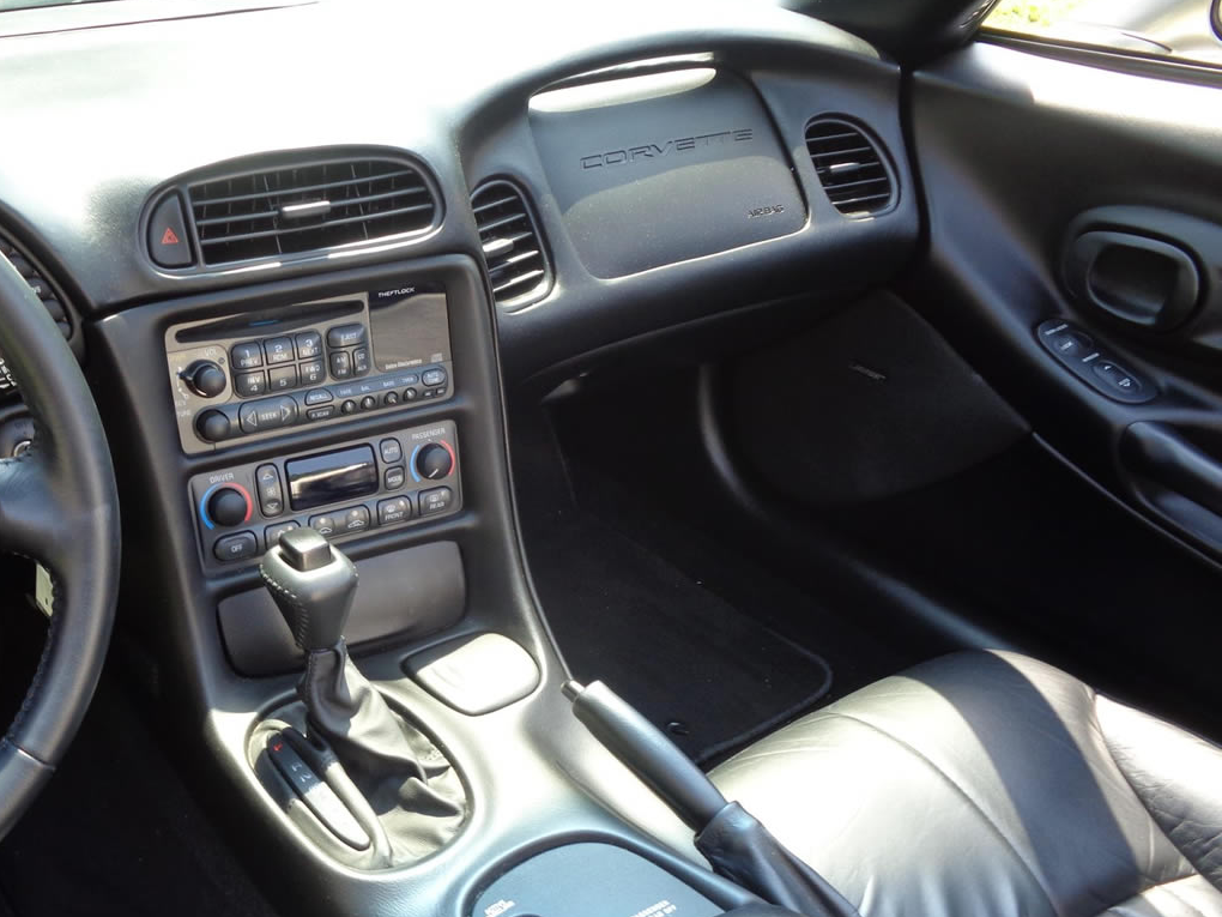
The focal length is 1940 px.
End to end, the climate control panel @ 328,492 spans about 0.18 m.
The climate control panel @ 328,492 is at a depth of 1.30 m.
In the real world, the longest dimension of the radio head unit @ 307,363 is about 0.18 m.
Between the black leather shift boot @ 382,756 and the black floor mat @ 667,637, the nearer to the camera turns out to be the black leather shift boot.
